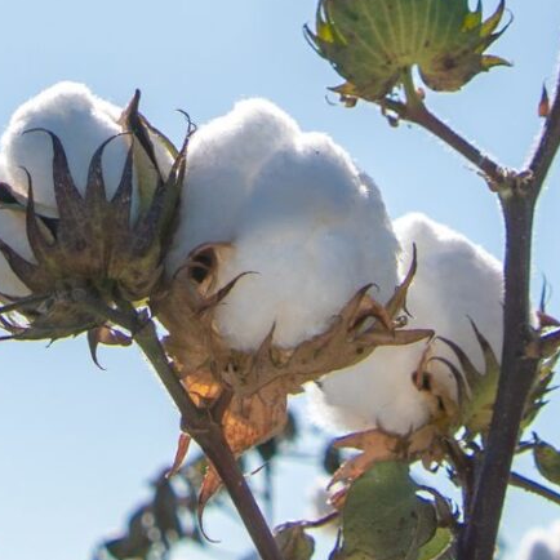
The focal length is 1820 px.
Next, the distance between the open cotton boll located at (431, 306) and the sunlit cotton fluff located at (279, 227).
5.2 cm.
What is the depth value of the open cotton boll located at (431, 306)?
39.9 cm.
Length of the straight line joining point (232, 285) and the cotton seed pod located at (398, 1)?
8.0 cm.
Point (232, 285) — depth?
36.0 cm.
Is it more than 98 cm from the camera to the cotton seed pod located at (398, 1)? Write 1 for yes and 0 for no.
0
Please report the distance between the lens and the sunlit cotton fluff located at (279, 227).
36.4 cm.
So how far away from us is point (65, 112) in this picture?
37.7 cm.
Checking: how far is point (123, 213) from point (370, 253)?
5.2 cm.
